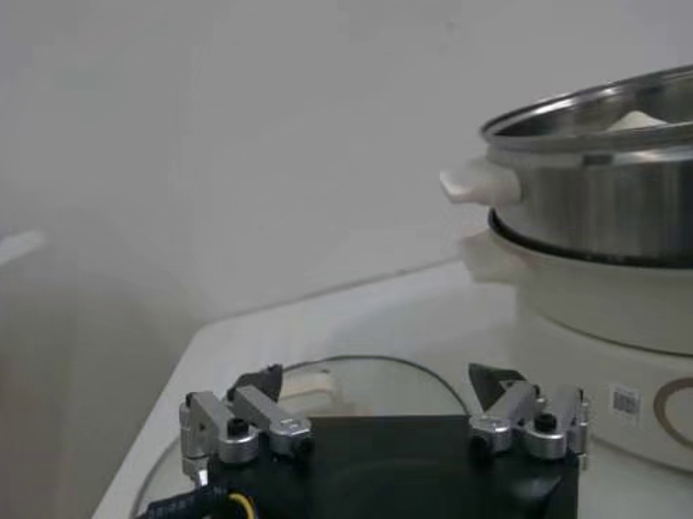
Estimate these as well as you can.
- Depth estimate for pixel (264, 136), please. Give it in inches. No need to be exact.
- Roughly 25 in from the viewpoint.
- Depth estimate for pixel (395, 140), please. Give it in inches. No need to be exact.
- Roughly 26 in from the viewpoint.
- Depth estimate for pixel (491, 40), please. Give it in inches. No need to be exact.
- Roughly 24 in from the viewpoint.
- Depth estimate for pixel (321, 134), please. Give it in inches. No need to be exact.
- Roughly 25 in from the viewpoint.
